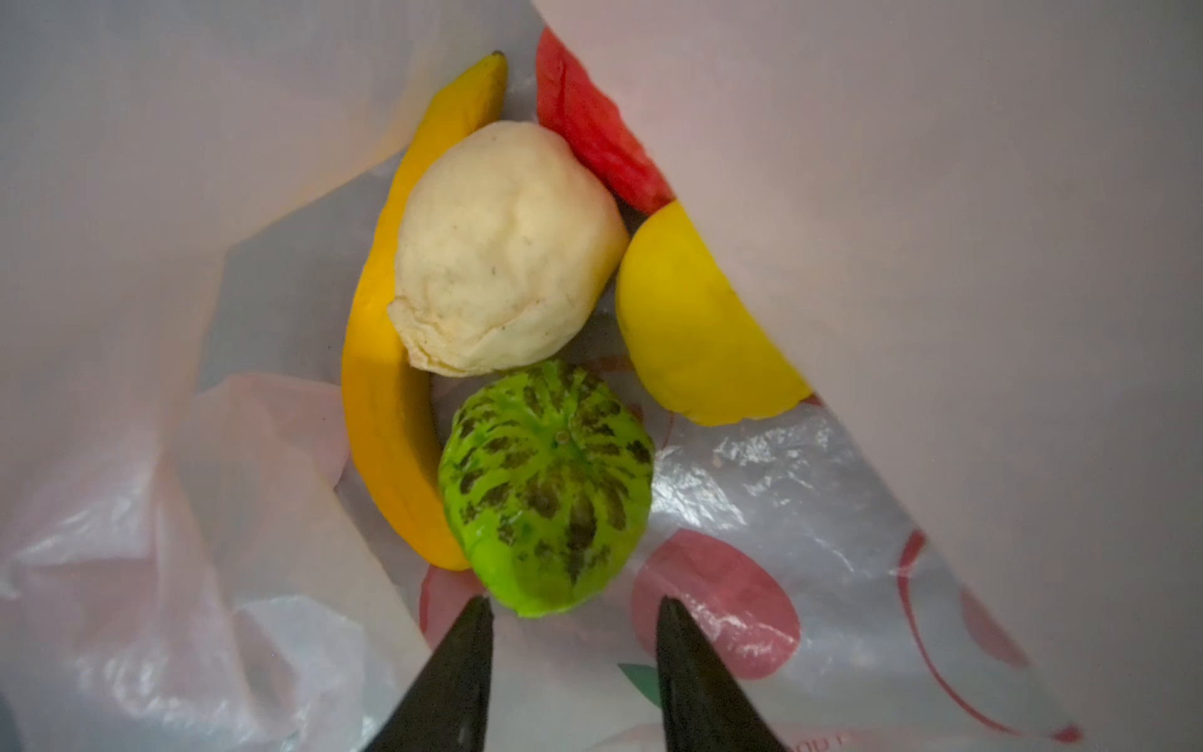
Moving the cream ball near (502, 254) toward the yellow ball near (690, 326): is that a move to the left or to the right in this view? right
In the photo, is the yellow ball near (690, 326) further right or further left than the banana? right
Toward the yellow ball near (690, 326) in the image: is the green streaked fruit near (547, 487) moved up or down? up
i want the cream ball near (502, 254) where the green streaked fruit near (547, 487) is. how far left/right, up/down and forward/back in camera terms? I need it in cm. right: 1.2, down: 5.9, back: 0.3
